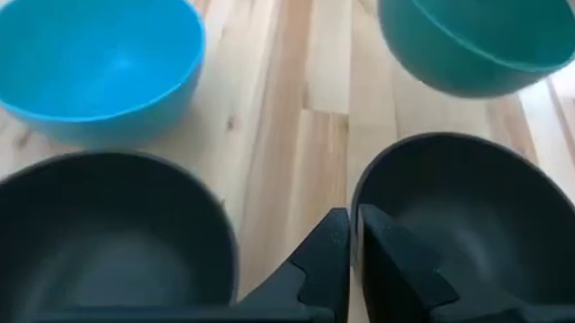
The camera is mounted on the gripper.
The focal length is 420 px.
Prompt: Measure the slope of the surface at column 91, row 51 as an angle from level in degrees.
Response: 52

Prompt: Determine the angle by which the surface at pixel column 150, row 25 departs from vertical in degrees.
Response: 31

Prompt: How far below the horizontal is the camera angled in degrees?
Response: 56

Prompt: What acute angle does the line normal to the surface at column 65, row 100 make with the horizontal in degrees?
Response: 58

